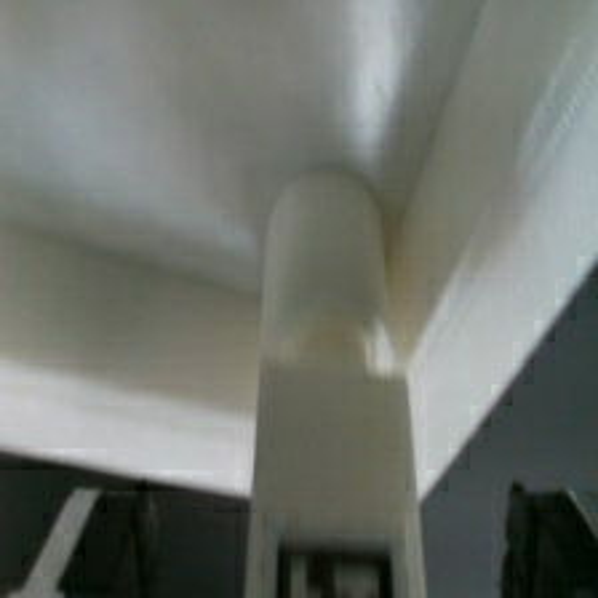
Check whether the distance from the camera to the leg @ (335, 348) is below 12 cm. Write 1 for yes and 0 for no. 1
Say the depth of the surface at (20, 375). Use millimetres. approximately 108 mm
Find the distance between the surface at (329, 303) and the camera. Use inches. approximately 4 in
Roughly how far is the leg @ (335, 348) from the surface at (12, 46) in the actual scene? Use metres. approximately 0.08 m
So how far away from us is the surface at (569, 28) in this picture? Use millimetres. approximately 64 mm
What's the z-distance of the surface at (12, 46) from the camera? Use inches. approximately 4 in
